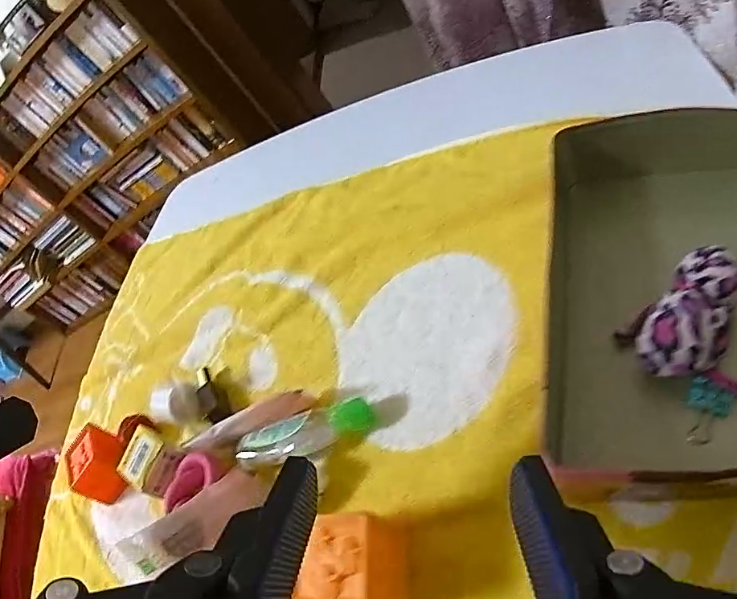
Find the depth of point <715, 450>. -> 179 mm.
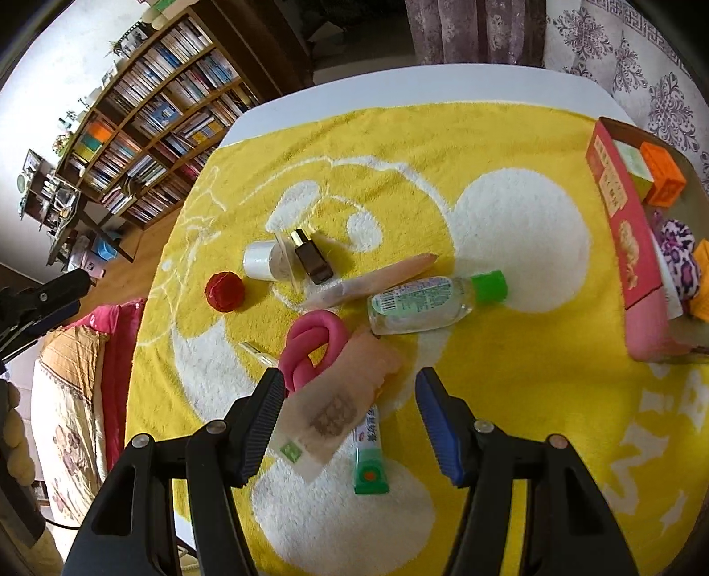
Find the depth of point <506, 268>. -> 195 mm.
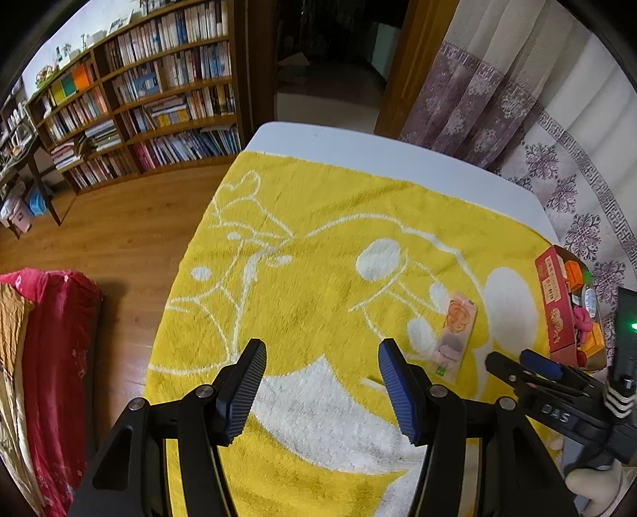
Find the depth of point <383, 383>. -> 238 mm.
